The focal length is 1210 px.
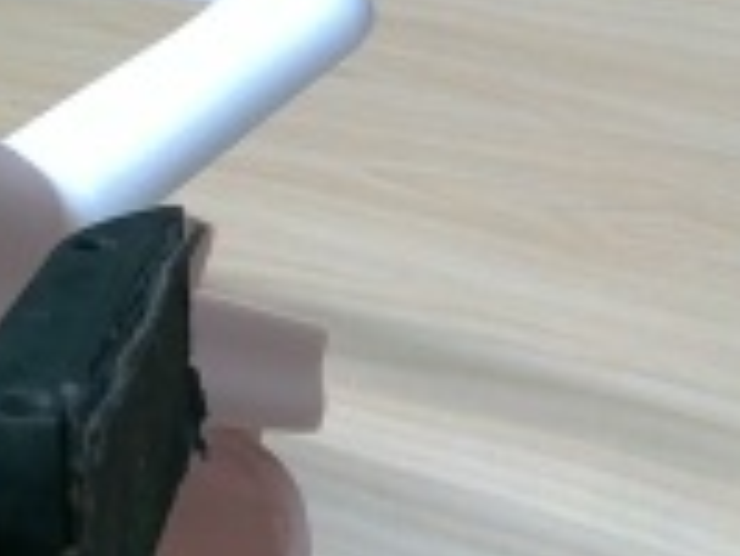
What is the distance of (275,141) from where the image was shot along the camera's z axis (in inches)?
19.12

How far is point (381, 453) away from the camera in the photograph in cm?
36.9

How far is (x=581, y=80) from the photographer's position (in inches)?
19.22

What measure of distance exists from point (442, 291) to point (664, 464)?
0.10 metres

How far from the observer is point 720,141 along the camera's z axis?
44.8cm

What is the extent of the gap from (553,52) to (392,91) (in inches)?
2.76

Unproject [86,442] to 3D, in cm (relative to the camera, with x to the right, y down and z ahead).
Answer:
(-1.7, 1.0, 7.2)

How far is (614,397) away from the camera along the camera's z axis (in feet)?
1.22

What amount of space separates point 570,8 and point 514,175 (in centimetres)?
11.7

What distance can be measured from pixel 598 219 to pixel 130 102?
290 millimetres

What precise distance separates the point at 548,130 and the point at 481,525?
0.18 m

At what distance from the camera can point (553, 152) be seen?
0.46m

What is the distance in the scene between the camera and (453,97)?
1.614 ft

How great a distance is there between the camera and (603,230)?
423 millimetres

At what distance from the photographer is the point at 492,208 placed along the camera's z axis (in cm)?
43.9

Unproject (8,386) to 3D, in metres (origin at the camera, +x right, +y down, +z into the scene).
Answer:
(-0.022, 0.007, 0.074)

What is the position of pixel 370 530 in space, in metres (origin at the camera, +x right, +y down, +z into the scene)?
(0.000, 0.072, 0.350)

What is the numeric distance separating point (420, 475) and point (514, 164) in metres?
0.14

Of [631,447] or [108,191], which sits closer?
[108,191]
